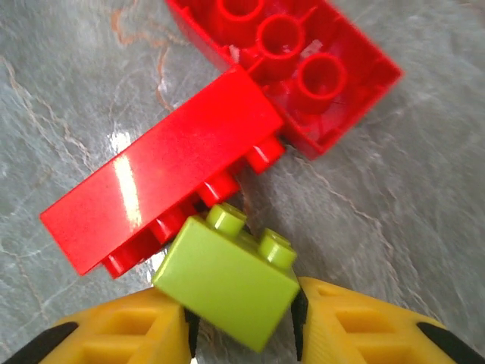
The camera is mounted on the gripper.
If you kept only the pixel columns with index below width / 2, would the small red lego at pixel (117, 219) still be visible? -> yes
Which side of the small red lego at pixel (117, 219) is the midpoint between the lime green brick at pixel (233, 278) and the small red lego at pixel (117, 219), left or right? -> right
